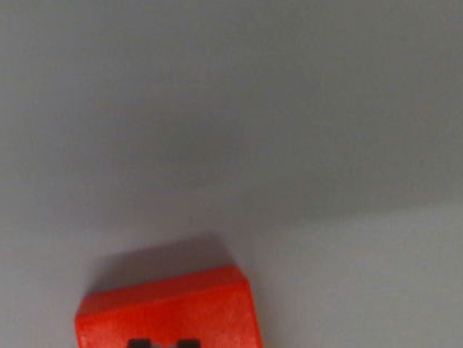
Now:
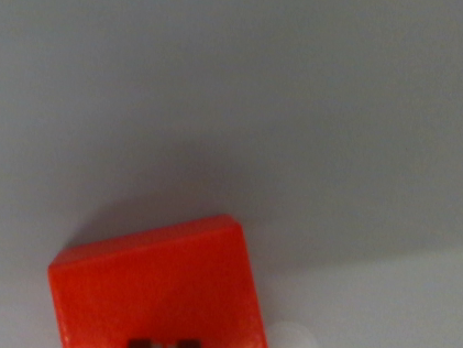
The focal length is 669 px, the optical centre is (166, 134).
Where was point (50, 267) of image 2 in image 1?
[76, 316]
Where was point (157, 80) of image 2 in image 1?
[172, 143]
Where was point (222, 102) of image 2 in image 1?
[231, 163]
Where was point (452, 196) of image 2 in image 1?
[439, 249]
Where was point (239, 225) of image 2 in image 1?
[245, 280]
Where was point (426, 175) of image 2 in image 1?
[415, 230]
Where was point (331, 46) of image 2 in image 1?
[330, 113]
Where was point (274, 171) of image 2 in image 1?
[277, 225]
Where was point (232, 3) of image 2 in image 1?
[240, 74]
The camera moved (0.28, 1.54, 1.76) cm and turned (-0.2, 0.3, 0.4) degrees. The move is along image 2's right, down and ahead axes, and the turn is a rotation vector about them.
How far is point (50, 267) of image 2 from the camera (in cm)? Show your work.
In image 1: (76, 316)
Lens distortion: small
Corrected for the turn = (76, 316) rotated by (0.2, -0.3, -0.4) degrees = (74, 314)
Parallax in y = 314 − 267 = 47 px
Pixels from centre = 314 − 134 = 180 px
Depth = (focal length × move down − pixels from centre × move ahead) ÷ parallax = (669 × 1.54 − 180 × 1.76) ÷ 47 = (1030.26 − 316.8) ÷ 47 = 713.46 ÷ 47 = 15.2 cm
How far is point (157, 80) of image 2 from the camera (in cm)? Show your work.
In image 1: (172, 143)
Lens distortion: small
Corrected for the turn = (172, 143) rotated by (0.2, -0.3, -0.4) degrees = (169, 141)
Parallax in y = 141 − 80 = 61 px
Pixels from centre = 141 − 134 = 7 px
Depth = (focal length × move down − pixels from centre × move ahead) ÷ parallax = (669 × 1.54 − 7 × 1.76) ÷ 61 = (1030.26 − 12.32) ÷ 61 = 1017.94 ÷ 61 = 16.7 cm
